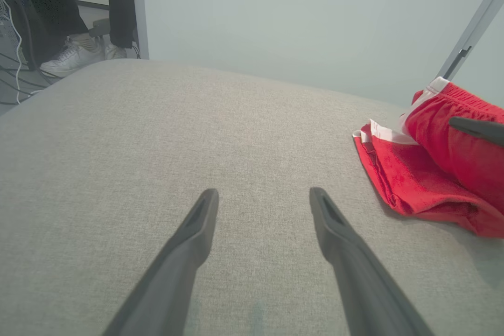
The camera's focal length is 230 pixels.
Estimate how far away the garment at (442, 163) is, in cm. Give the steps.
Physical size: about 14.0 cm
Opposite edges: (427, 220), (463, 89)
Size in the image = sqrt((463 - 427)^2 + (220 - 89)^2) = 136 px
Distance = focal length * physical size / size in the image = 230 * 14.0 / 136 = 23.7 cm
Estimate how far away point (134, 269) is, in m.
0.157
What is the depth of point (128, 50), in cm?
112.8
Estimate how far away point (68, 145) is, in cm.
22.5
